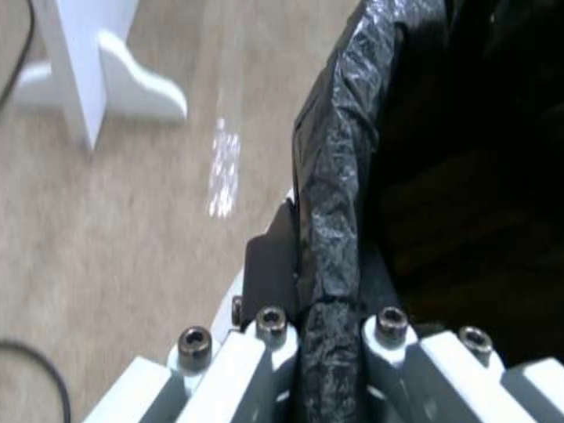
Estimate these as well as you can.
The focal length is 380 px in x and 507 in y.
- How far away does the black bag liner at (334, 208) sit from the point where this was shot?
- Approximately 4.1 in.
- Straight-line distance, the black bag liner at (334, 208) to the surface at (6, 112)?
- I'd say 28.4 in.
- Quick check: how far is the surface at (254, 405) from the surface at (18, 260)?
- About 21.6 in apart.
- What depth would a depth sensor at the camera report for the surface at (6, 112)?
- It's about 24.8 in away.
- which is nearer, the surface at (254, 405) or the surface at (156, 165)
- It looks like the surface at (254, 405) is nearer.
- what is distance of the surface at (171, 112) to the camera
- Maybe 26.6 in.
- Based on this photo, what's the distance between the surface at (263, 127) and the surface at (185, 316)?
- It's about 12.6 in.
